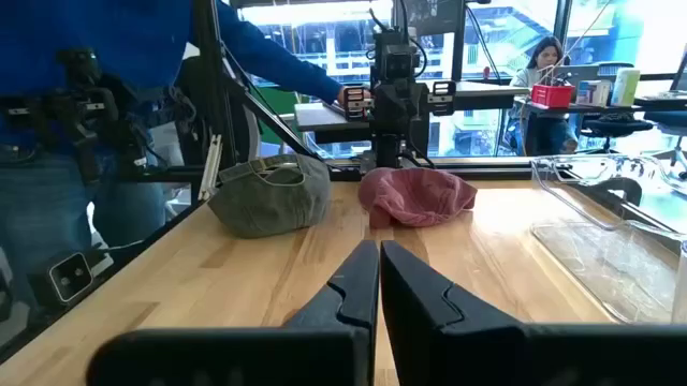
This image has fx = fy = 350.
Operator: How far away from the viewer does the surface at <165, 310> sit? Report lengths in inches. Round it. Digits only.
Robot: 15
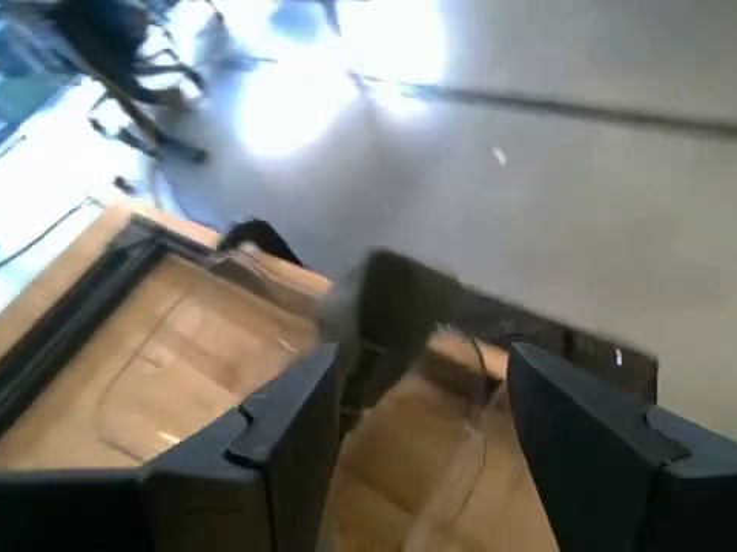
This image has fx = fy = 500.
Operator: How far away from the viewer does the surface at <142, 66> sit? Report lengths in inches. Round it. Digits only.
Robot: 104
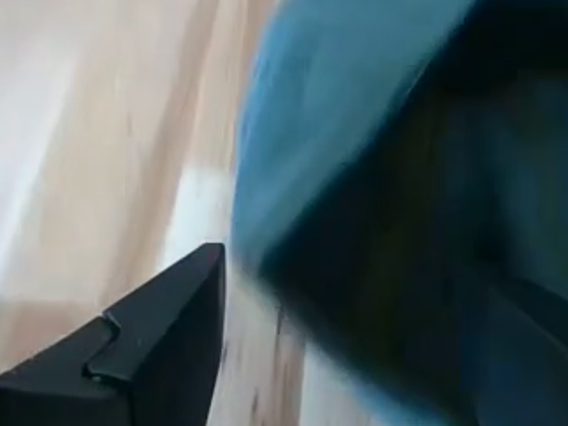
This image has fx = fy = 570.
Operator: How far away from the viewer does the surface at <87, 298> sit? Report lengths in inches. Round it. Digits only.
Robot: 7
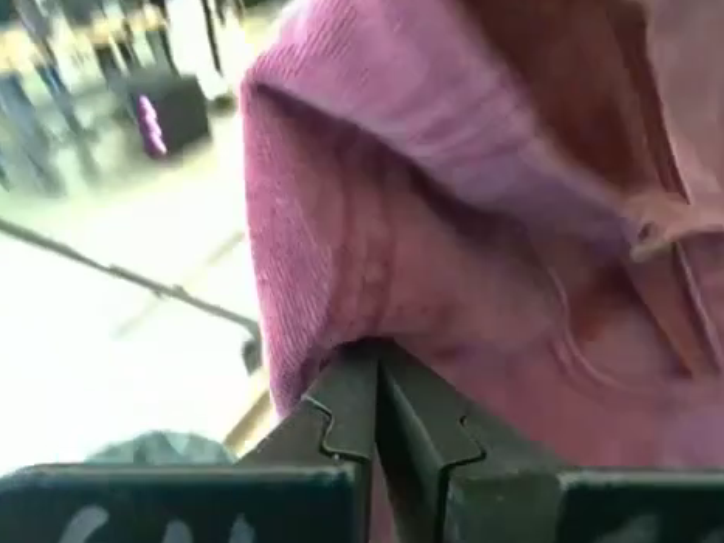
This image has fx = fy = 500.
Operator: How far away from the viewer does the surface at <450, 349> sit? Report lengths in inches. Round it. Digits only.
Robot: 5
